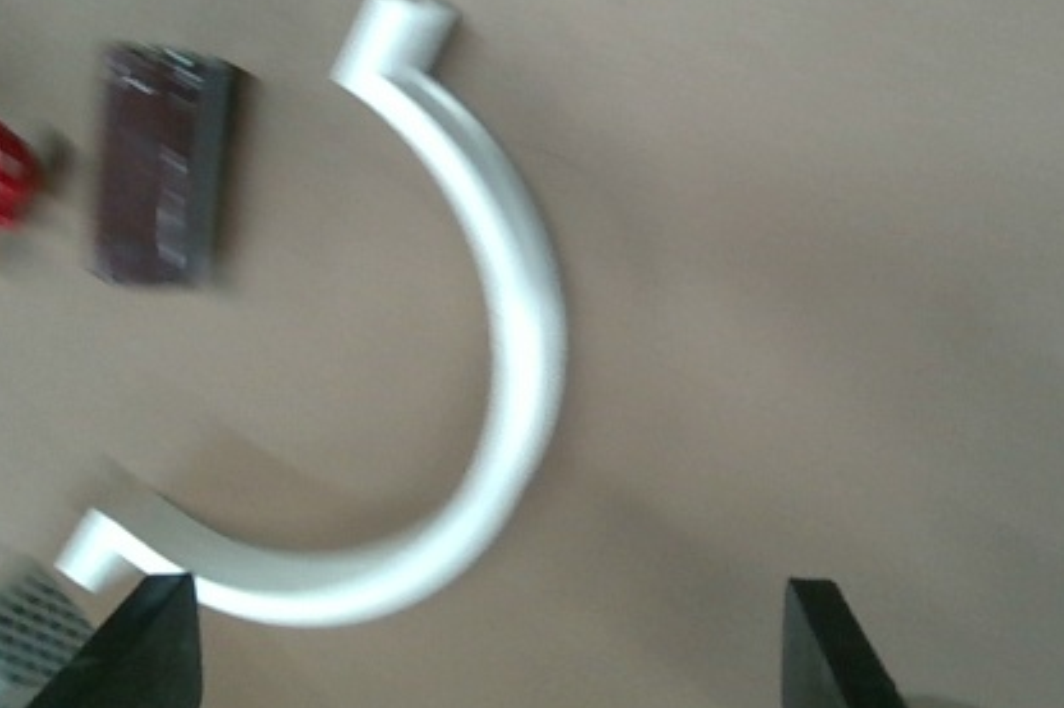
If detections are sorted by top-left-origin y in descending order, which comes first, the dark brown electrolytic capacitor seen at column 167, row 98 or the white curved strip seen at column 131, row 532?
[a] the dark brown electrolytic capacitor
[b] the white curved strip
[b] the white curved strip
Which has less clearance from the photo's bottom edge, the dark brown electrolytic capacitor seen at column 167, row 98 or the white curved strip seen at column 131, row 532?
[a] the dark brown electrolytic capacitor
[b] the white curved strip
[b] the white curved strip
